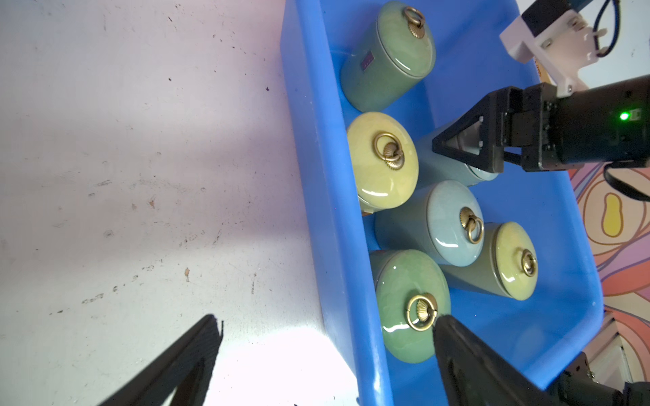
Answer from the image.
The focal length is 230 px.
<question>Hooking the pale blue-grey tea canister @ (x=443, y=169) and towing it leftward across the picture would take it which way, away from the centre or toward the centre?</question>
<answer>Toward the centre</answer>
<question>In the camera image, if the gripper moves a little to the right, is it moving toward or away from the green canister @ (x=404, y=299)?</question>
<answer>Toward</answer>
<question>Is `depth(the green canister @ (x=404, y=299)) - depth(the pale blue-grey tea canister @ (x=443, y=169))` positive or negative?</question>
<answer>Negative</answer>
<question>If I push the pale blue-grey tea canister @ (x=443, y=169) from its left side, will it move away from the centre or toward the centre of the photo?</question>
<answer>Away from the centre</answer>
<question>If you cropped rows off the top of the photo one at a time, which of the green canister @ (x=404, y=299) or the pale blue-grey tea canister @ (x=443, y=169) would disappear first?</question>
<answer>The pale blue-grey tea canister</answer>
